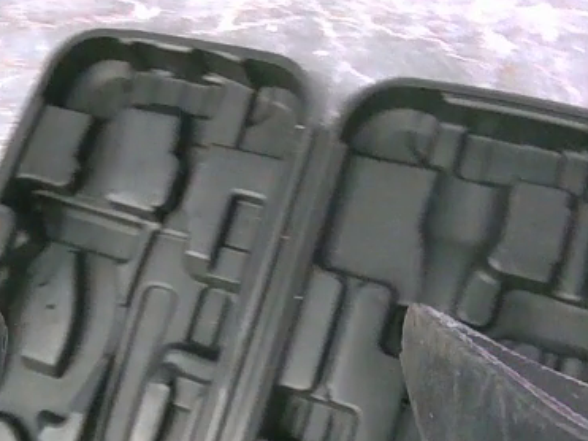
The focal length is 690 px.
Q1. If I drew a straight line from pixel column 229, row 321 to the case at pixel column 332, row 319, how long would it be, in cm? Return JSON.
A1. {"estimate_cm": 5.3}

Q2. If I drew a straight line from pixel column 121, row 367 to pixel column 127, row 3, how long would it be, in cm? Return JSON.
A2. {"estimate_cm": 20.0}

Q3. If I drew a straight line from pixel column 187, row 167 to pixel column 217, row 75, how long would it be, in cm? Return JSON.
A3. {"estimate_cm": 5.0}

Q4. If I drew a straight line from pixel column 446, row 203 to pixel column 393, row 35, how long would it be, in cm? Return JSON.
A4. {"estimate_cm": 9.2}

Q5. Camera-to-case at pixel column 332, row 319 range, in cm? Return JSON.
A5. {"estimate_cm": 28.8}

